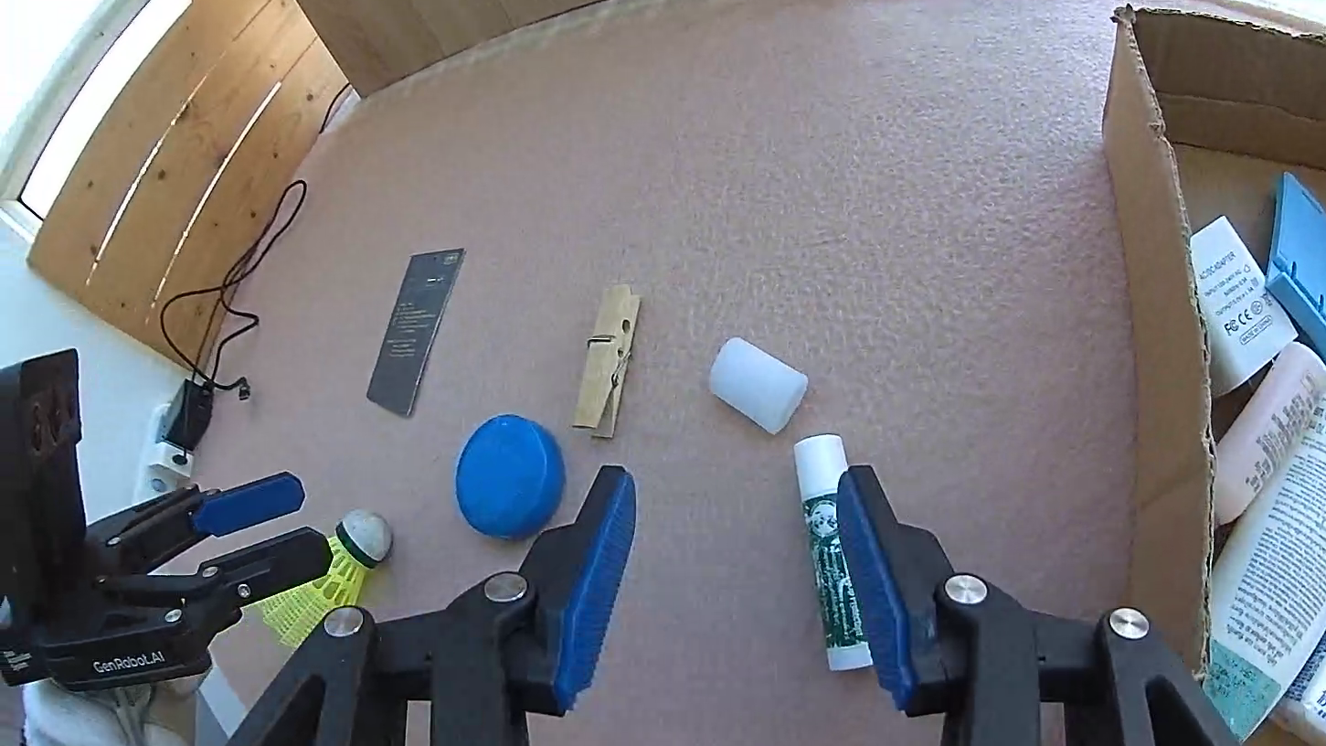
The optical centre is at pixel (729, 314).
Q: Suppose the camera sits at the origin with axes x right, y forward, z up. Where, in metres, is the blue lid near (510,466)?
A: (-0.086, 0.201, -0.050)
Q: Provide the 3D position vector of the white cylinder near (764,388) in the camera's frame, axes x right, y forward, z up, in metres.
A: (0.010, 0.182, -0.017)
Q: Measured from the camera, what are the coordinates of the wooden clothespin along x right, y forward, z up? Please use metres.
A: (-0.049, 0.207, -0.020)
